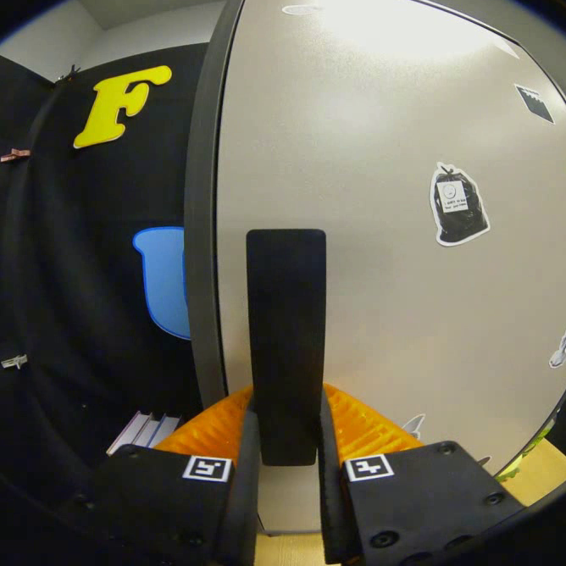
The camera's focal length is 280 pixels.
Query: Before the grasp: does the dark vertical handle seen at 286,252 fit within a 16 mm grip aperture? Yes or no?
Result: No.
